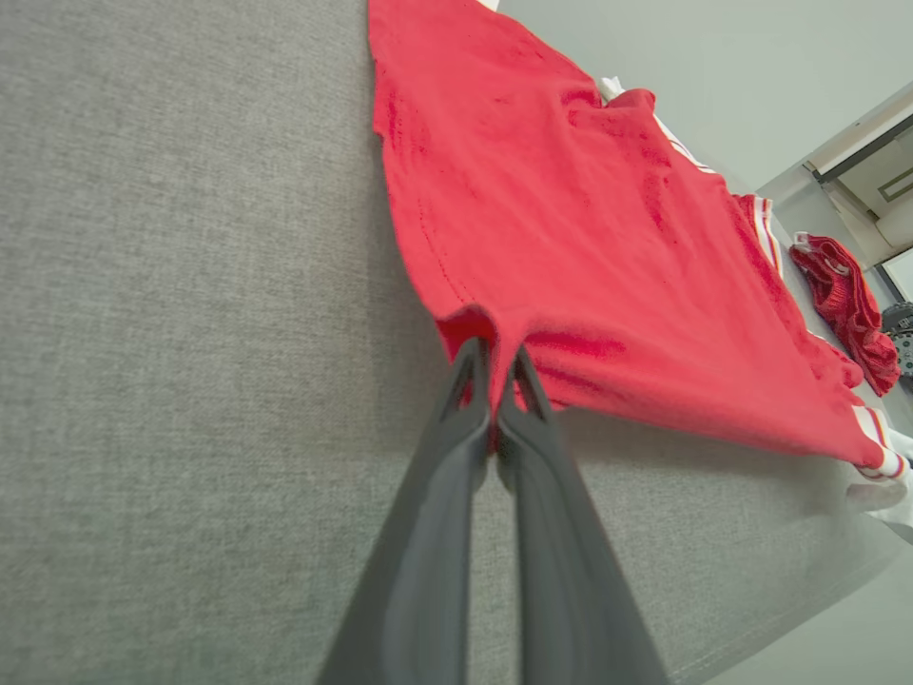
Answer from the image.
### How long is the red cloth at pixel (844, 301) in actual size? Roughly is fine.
0.19 m

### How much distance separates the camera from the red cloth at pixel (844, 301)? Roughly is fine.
0.47 m

